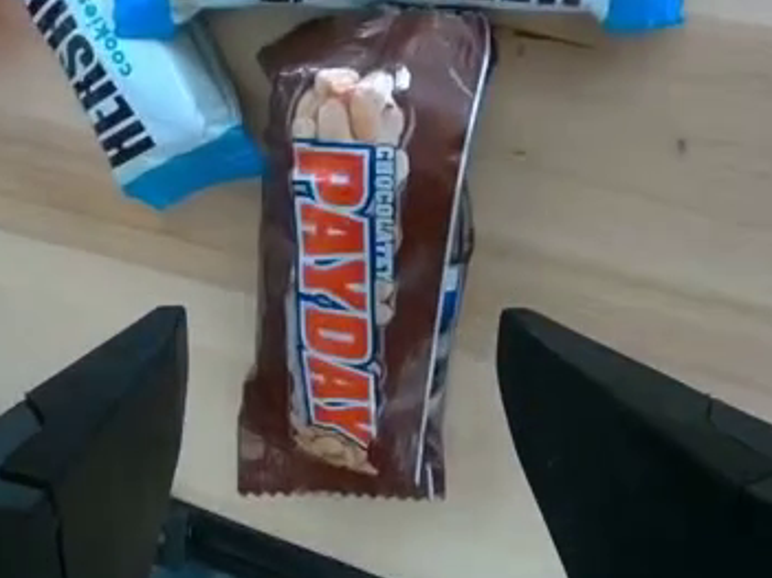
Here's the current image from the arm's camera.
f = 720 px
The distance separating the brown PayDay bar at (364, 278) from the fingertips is 0.5 inches.
